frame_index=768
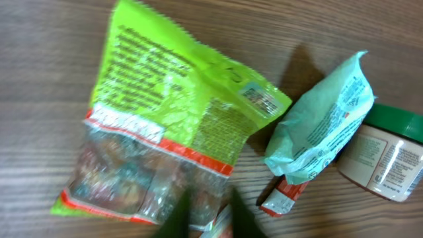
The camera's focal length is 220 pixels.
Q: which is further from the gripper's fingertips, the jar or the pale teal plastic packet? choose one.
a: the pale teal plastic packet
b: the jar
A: b
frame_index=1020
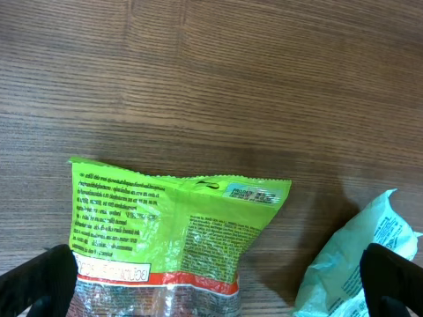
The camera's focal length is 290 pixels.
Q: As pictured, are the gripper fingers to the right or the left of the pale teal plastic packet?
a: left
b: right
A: a
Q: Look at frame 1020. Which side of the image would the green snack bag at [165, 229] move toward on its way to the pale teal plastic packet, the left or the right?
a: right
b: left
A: a
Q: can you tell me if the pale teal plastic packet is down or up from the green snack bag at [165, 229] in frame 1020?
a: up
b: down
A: b
